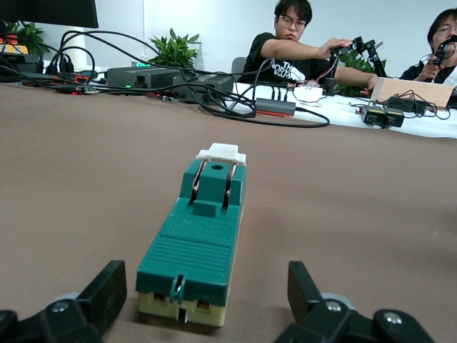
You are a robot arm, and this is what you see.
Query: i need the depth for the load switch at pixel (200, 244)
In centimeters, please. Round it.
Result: Looks like 15 centimeters.
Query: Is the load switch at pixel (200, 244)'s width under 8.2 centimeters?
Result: Yes
